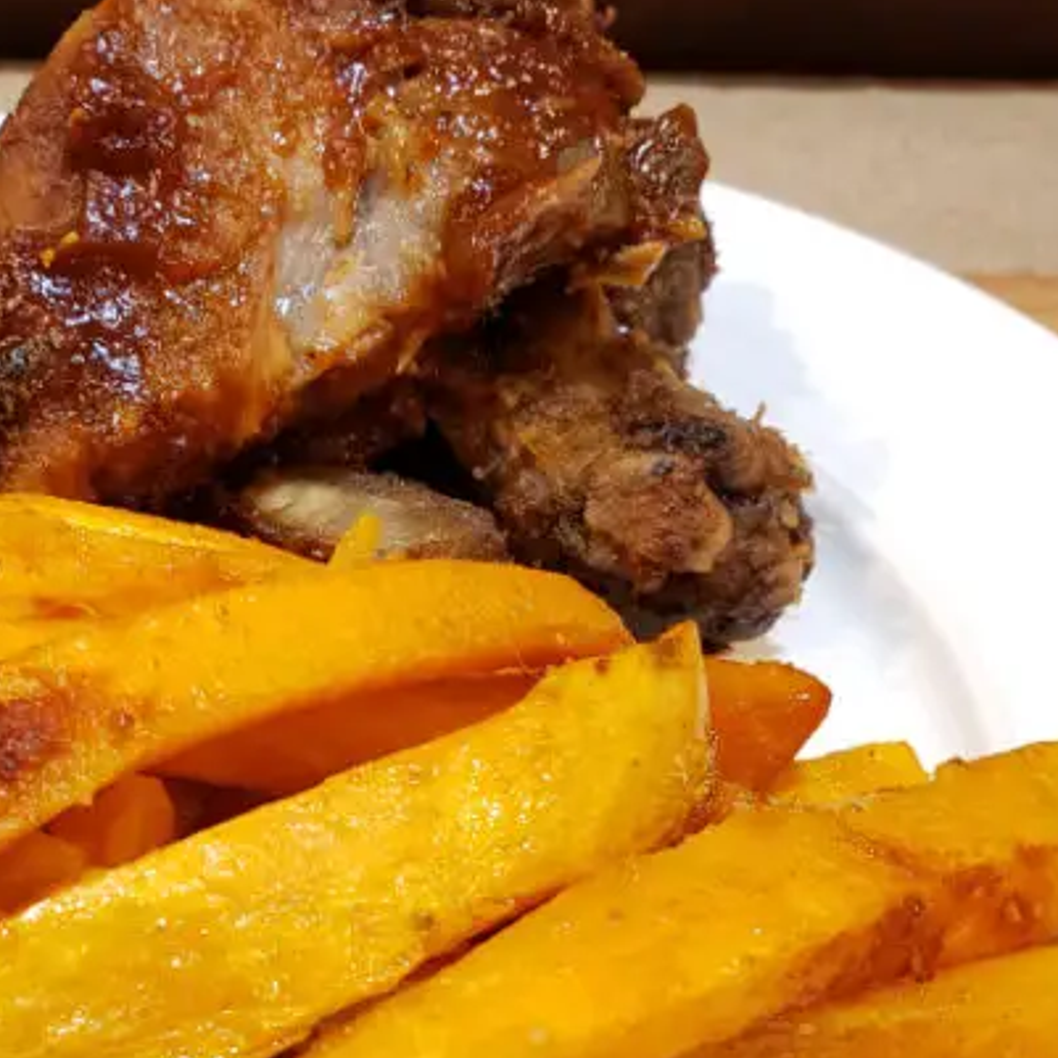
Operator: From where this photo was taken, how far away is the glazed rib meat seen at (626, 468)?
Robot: 0.302 m.
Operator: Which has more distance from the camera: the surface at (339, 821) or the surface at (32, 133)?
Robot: I'd go with the surface at (32, 133).
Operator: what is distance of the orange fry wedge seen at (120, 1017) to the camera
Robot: About 0.218 m.
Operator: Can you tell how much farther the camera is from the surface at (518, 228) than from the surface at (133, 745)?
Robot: 0.071 m more distance.
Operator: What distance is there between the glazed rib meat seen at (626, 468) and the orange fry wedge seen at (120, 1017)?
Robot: Looks like 0.115 m.
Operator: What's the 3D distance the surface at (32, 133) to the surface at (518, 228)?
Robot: It's about 0.055 m.
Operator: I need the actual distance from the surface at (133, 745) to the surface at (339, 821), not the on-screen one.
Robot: Straight line: 0.019 m.
